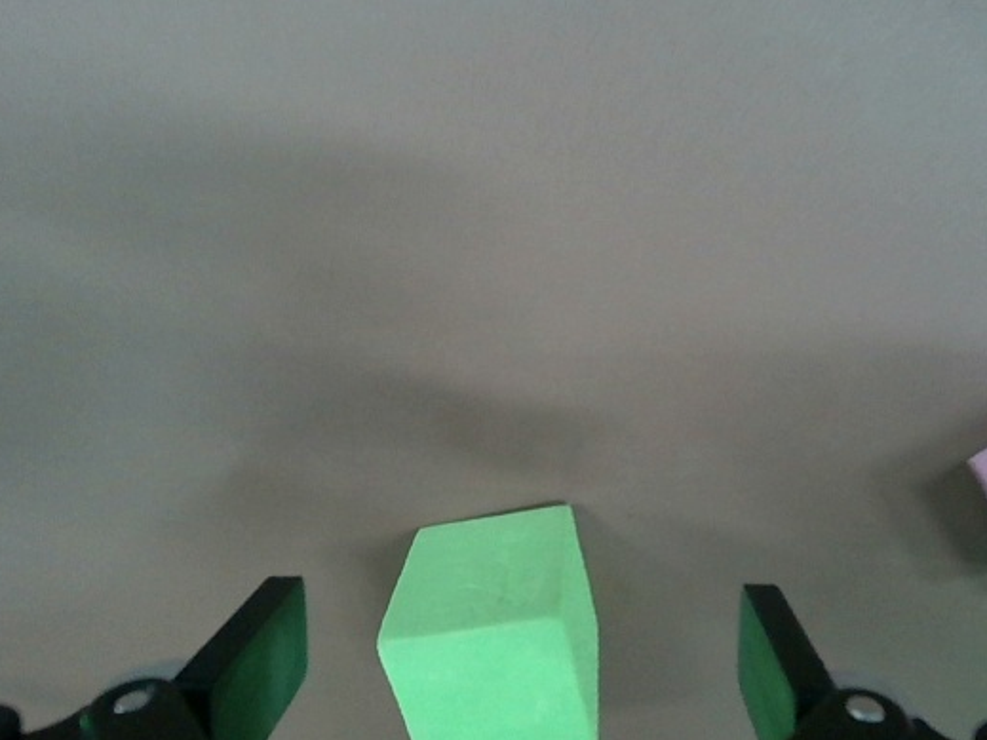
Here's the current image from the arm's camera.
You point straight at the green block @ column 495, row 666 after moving 12 millimeters to the left and 38 millimeters down.
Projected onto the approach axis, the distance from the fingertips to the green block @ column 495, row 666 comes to 49 millimeters.
